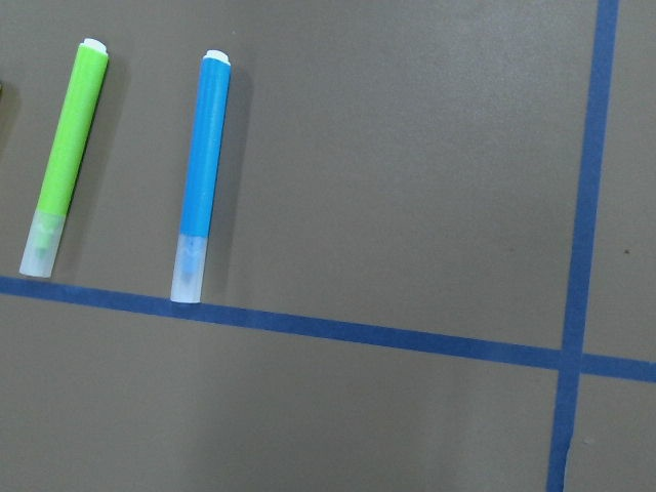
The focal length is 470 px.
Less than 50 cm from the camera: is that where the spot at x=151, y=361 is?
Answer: yes
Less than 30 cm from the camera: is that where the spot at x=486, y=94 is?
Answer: yes
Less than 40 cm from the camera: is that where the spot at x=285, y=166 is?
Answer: yes
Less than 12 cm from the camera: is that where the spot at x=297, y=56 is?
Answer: no
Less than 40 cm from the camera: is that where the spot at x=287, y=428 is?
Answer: yes
